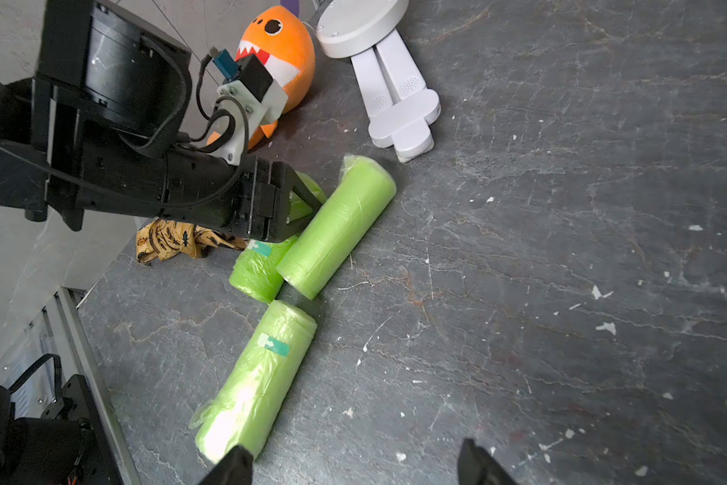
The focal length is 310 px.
> Holding the light green soft plastic roll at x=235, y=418 still, which way must the gripper be shifted, left or right as the camera sees it, to end up at the light green soft plastic roll?
left
> If this photo were flipped left-to-right, on which side would the light green soft plastic roll appear, right or left?
right
